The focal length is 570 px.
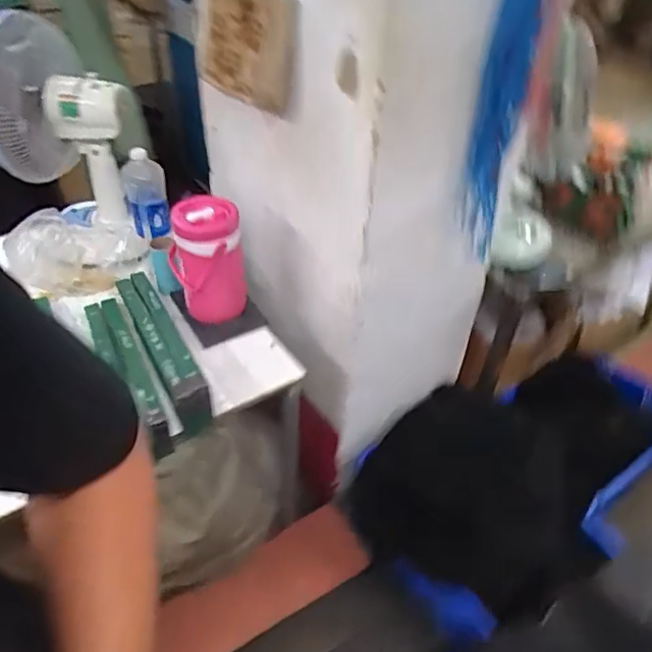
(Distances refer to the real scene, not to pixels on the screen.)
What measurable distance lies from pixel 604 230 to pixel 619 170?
22.5 cm

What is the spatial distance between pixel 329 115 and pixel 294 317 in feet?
1.808

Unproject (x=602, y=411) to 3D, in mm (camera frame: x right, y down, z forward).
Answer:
(857, 264, 1764)

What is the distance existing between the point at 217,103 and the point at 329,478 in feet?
3.327

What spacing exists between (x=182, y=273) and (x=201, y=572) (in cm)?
66.7

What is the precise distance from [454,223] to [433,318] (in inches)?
8.96

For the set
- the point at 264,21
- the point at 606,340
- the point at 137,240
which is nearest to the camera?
the point at 264,21

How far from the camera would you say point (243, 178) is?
1.388 metres

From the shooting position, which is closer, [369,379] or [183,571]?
[183,571]

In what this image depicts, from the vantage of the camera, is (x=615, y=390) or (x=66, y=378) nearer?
(x=66, y=378)

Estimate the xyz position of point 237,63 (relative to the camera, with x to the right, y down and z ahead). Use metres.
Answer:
(-0.164, -0.487, 1.058)

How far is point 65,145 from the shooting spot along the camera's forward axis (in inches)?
47.61

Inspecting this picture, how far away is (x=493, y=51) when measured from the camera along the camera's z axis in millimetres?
1240

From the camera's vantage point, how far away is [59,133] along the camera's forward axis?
118.3 cm

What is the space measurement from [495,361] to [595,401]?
358 mm

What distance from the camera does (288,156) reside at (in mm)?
1193

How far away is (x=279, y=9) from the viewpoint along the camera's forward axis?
0.908 m

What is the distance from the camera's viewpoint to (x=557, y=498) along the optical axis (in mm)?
1537

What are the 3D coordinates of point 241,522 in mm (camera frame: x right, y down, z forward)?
(-196, 457, 1325)

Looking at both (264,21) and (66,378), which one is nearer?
(66,378)

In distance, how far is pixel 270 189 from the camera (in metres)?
1.315

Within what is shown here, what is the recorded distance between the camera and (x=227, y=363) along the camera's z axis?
1.138 meters

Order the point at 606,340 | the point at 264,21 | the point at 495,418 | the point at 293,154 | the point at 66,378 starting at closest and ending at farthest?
1. the point at 66,378
2. the point at 264,21
3. the point at 293,154
4. the point at 495,418
5. the point at 606,340
